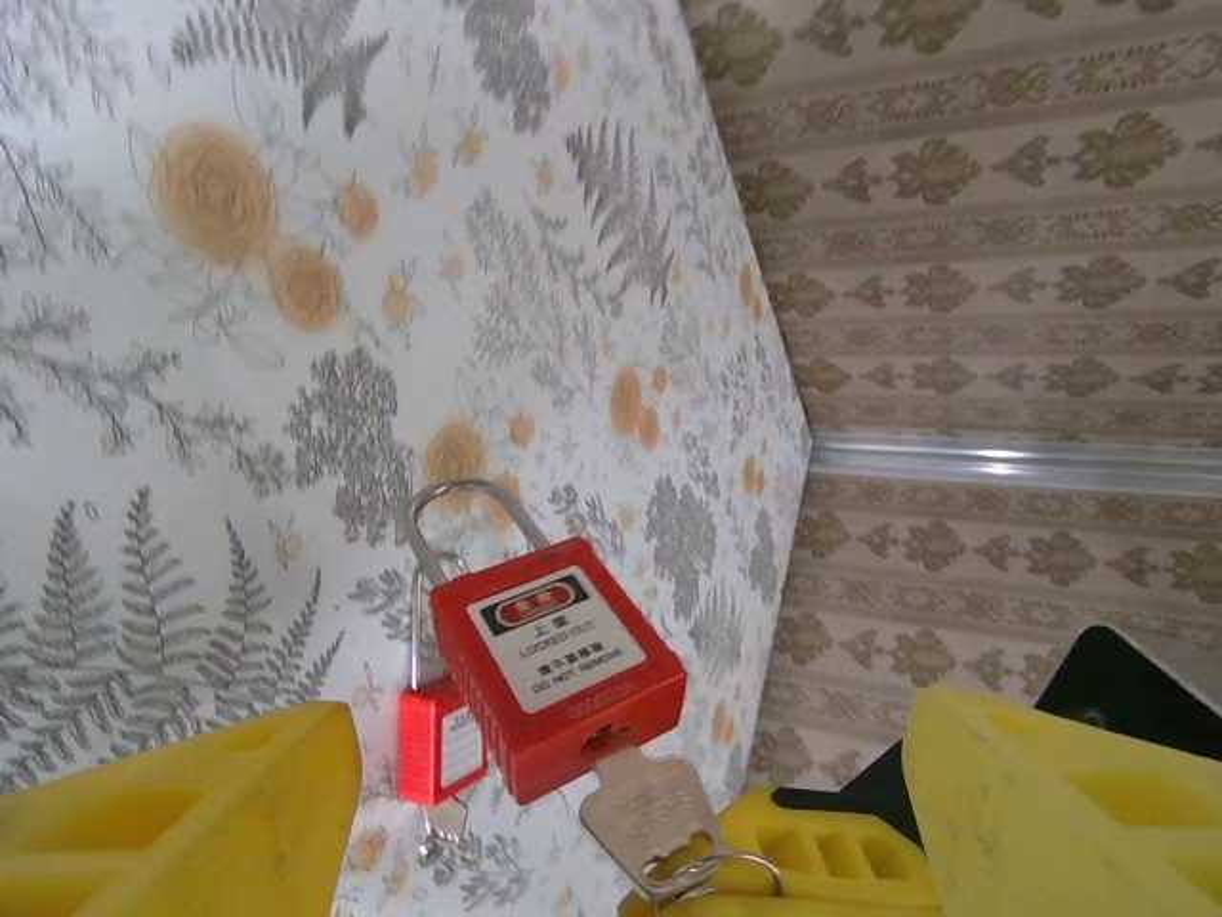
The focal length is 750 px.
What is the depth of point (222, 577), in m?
0.238
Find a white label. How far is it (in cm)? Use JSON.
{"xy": [554, 635], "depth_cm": 15.1}
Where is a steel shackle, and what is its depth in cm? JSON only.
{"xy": [489, 488], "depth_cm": 34.5}
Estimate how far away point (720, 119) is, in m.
0.631
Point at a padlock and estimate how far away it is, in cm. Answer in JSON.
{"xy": [566, 677], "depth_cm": 14.3}
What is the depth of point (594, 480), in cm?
45.5
